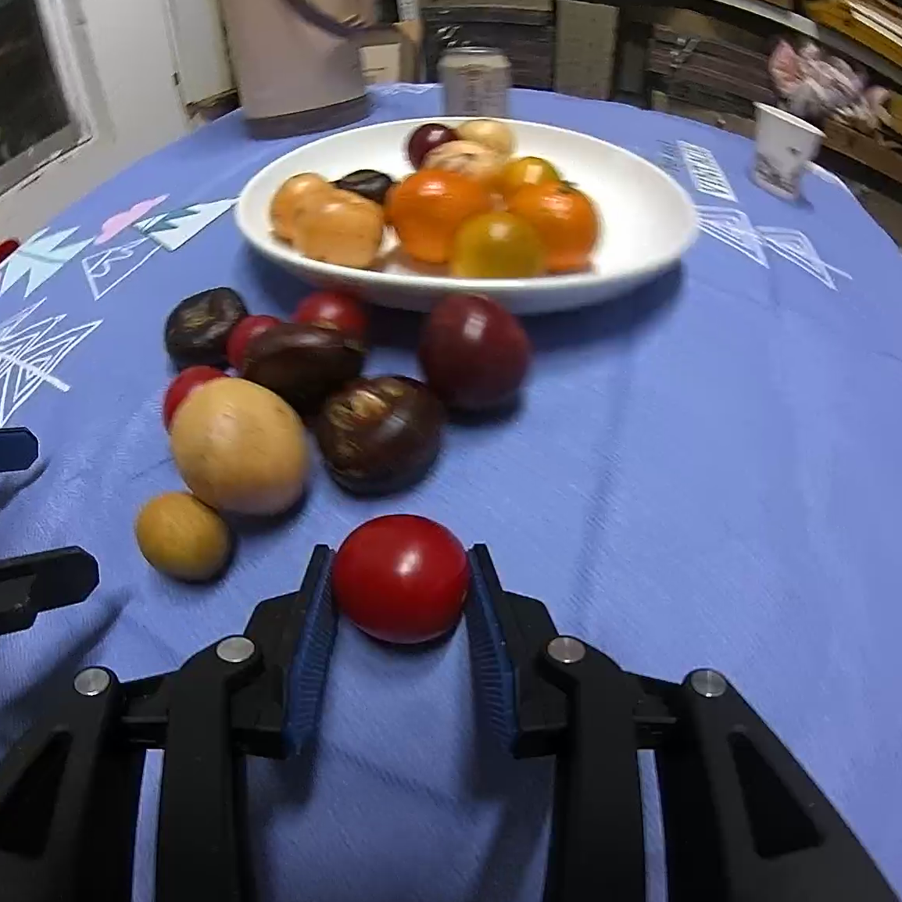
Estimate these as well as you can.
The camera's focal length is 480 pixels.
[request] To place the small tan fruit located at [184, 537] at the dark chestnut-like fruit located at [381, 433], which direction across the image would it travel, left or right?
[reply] right
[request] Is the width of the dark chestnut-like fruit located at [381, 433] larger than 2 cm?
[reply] Yep
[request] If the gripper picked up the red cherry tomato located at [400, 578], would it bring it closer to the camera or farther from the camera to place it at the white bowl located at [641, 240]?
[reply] farther
